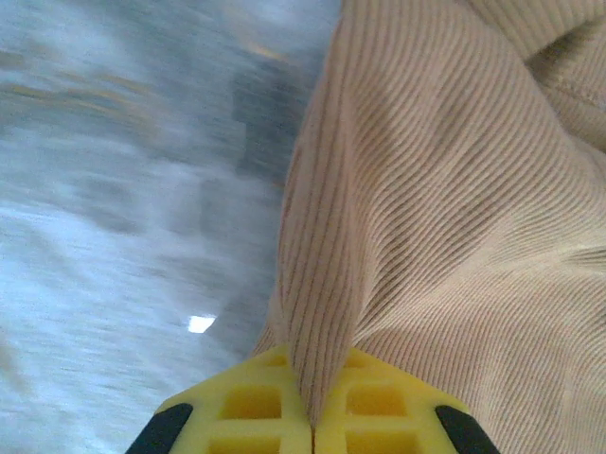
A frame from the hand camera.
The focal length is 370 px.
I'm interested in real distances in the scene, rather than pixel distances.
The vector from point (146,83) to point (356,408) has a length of 10 cm.
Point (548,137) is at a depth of 10 cm.
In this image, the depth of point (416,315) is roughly 11 cm.
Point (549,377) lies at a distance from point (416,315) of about 6 cm.
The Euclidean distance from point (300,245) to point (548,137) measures 7 cm.
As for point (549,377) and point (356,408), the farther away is point (549,377).
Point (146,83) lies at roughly 10 cm from the camera.
